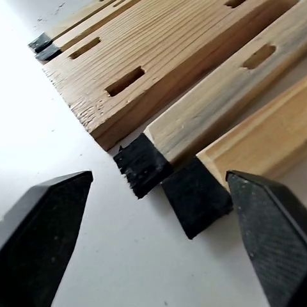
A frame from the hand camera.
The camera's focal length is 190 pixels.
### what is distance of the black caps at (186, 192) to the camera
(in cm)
11.0 centimetres

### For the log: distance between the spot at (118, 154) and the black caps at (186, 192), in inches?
2.2 inches

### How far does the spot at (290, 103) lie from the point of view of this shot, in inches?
4.5 inches

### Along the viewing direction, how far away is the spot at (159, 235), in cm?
11.5 centimetres

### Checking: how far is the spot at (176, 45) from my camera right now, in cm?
16.9 centimetres

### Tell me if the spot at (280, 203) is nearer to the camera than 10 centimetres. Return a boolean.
true

